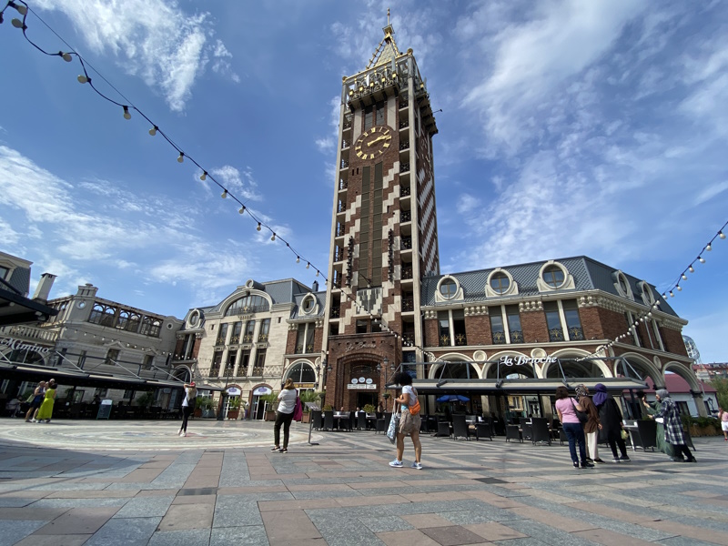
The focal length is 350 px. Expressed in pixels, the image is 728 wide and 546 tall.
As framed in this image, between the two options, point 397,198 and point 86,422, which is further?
point 397,198

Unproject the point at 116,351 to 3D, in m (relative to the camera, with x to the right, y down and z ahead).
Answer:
(-24.03, 7.66, 34.00)

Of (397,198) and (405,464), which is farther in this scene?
(397,198)

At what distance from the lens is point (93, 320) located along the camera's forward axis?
108ft

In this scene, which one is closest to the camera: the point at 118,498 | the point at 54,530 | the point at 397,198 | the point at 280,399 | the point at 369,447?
the point at 54,530

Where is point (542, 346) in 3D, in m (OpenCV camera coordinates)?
(11.26, 4.61, 22.02)

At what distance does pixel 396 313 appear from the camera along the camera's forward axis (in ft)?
87.7

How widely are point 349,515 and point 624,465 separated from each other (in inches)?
312

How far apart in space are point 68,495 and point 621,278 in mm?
30157

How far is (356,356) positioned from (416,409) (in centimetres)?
2047

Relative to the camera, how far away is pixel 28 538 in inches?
95.5

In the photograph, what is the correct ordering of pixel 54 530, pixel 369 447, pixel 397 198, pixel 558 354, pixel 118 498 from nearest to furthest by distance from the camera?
pixel 54 530
pixel 118 498
pixel 369 447
pixel 558 354
pixel 397 198

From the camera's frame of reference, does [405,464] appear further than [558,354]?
No

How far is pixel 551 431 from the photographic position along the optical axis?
631 inches

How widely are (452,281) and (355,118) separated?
20.6 metres

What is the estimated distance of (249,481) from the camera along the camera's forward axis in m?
4.73

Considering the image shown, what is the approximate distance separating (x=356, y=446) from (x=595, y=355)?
16504 mm

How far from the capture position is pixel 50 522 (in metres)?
2.79

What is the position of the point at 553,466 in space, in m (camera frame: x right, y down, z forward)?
(4.13, 4.21, 7.60)

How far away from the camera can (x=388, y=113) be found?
34062 mm

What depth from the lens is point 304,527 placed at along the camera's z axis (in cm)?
296

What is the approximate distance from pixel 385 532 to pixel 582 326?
912 inches

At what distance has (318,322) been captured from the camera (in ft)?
101
